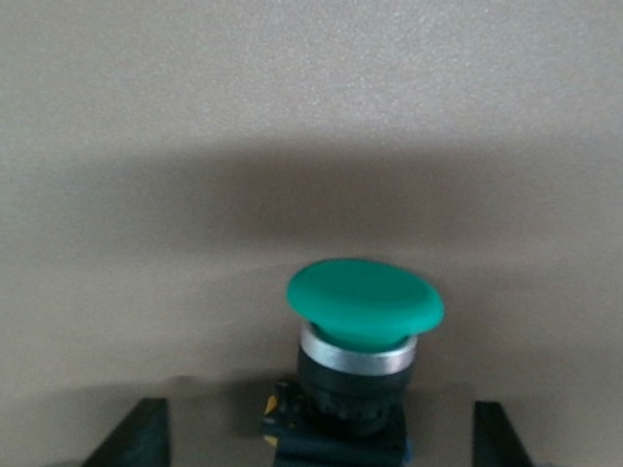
the green-capped black push button located at (356, 365) depth (from camera) (cm):
12.7
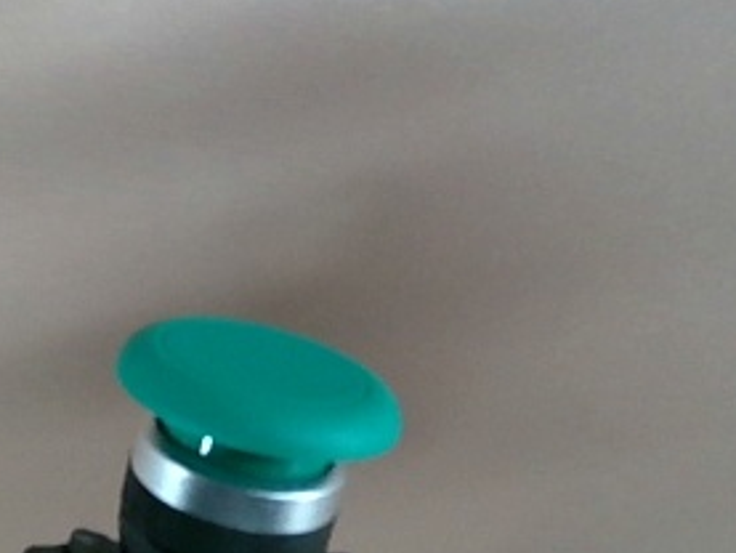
the green cap located at (256, 392) depth (from camera) (cm):
13.6
